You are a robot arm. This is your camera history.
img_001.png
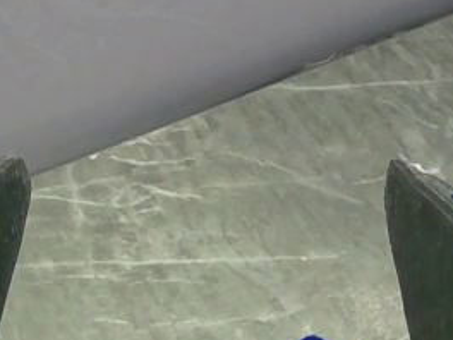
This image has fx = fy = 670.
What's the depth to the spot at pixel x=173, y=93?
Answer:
Approximately 475 mm.
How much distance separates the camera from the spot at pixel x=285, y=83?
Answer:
The camera is 480 mm from the spot at pixel x=285, y=83.
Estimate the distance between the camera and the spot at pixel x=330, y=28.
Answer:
Roughly 494 mm.
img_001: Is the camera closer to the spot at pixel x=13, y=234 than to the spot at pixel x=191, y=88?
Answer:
Yes.
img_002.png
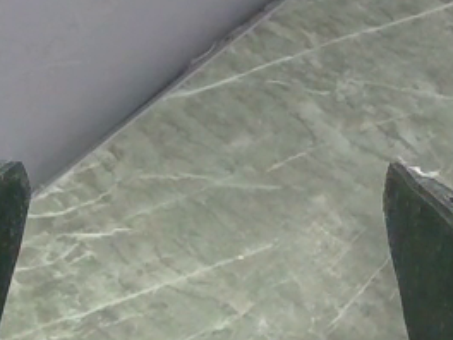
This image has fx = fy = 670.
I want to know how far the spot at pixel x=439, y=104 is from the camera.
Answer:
I'd estimate 469 mm.
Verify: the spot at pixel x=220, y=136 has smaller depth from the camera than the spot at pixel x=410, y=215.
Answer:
No.
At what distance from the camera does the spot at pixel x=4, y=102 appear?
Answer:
Somewhere near 400 mm.
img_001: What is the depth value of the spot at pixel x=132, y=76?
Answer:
It's about 440 mm away.
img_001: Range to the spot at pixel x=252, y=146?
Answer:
Roughly 455 mm from the viewpoint.
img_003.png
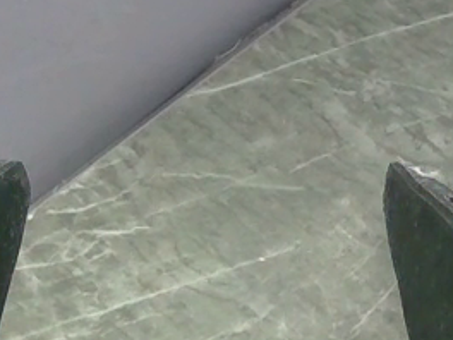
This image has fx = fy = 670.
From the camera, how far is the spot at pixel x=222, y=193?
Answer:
It's 445 mm away.
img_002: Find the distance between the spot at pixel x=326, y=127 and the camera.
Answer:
Somewhere near 466 mm.
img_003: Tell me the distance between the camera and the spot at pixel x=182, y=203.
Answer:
The camera is 443 mm from the spot at pixel x=182, y=203.
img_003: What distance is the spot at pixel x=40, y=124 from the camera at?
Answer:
About 424 mm.
